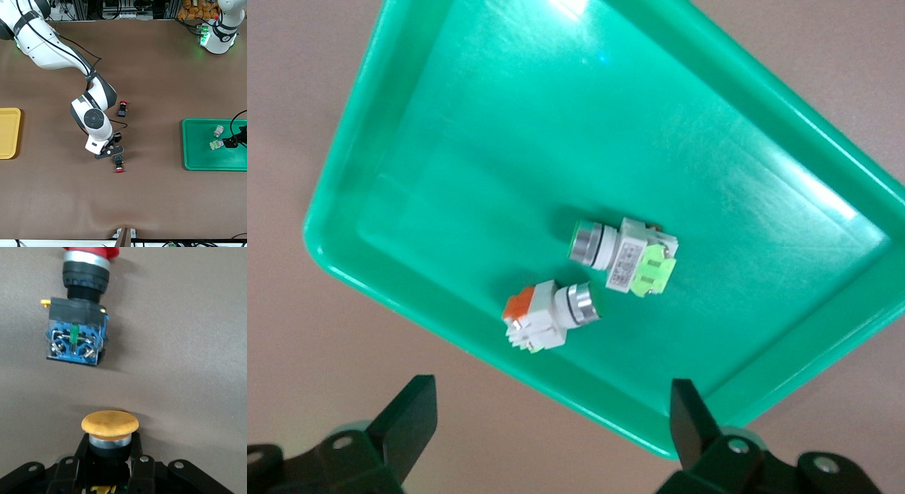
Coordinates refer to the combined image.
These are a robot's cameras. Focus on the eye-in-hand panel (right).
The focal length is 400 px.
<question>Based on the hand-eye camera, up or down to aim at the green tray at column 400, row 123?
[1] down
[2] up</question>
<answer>2</answer>
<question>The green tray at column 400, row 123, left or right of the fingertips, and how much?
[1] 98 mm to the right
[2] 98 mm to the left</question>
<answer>2</answer>
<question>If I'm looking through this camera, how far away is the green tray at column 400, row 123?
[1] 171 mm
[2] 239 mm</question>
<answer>2</answer>
